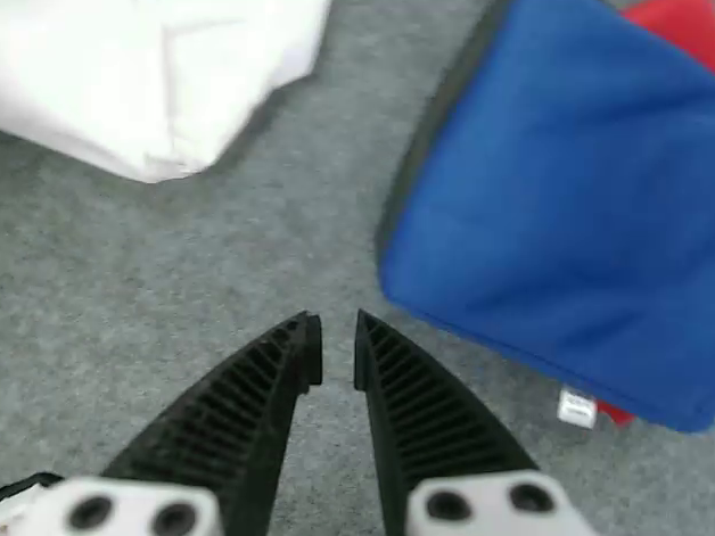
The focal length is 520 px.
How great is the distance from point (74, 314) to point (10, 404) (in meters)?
0.05

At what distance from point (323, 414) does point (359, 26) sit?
0.19 m

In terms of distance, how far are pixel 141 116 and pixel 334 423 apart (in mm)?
171

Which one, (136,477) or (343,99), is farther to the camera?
(343,99)

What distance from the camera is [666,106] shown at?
0.687ft

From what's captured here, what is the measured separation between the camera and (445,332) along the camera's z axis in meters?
0.27

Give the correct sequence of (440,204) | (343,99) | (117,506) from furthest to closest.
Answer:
(343,99)
(440,204)
(117,506)

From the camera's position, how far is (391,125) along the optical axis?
0.784 ft

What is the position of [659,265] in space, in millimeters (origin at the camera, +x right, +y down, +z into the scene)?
(123, -1, 213)

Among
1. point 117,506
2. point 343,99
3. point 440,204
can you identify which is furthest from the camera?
point 343,99

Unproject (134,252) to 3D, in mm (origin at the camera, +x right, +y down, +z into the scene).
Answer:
(-99, -7, 230)

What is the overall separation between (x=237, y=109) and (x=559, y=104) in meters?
0.13

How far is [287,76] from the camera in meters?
0.22

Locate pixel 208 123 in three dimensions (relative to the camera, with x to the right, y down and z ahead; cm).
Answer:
(-6.1, -5.9, 21.1)

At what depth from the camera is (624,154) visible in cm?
20.8

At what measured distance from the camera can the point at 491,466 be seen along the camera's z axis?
0.281ft

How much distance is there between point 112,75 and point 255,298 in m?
0.11

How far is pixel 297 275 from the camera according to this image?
0.25m

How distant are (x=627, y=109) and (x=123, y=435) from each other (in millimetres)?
265

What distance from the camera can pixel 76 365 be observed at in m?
0.24

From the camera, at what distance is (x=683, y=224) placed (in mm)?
212

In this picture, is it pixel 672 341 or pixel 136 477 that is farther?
pixel 672 341
